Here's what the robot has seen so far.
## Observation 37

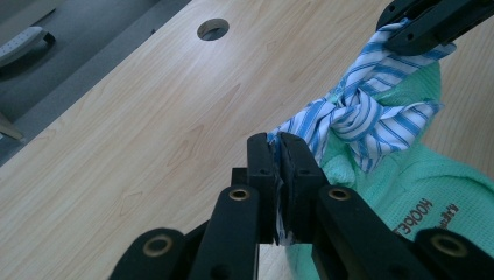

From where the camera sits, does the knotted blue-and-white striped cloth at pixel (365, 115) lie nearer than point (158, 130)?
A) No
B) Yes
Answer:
B) Yes
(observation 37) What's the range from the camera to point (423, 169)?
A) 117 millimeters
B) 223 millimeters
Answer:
B) 223 millimeters
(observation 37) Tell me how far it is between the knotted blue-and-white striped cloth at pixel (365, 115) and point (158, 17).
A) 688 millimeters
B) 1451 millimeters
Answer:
B) 1451 millimeters
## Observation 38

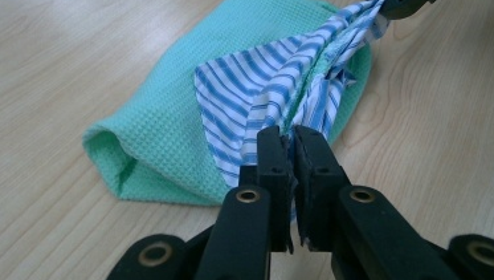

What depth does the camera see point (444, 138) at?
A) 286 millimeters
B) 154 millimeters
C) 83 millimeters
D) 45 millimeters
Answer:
B) 154 millimeters
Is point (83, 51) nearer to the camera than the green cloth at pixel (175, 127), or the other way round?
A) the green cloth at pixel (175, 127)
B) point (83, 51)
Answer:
A) the green cloth at pixel (175, 127)
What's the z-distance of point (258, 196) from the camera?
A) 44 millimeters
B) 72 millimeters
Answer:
B) 72 millimeters
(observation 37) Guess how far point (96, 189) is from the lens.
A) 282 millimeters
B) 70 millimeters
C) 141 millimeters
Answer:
A) 282 millimeters
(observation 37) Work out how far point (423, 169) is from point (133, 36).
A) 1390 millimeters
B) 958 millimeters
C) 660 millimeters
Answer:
A) 1390 millimeters
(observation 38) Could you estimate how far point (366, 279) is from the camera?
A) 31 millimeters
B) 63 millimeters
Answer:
B) 63 millimeters
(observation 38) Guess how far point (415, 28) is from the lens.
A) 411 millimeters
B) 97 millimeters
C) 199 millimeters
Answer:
C) 199 millimeters
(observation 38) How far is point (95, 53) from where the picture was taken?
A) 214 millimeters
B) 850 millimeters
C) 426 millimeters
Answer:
A) 214 millimeters
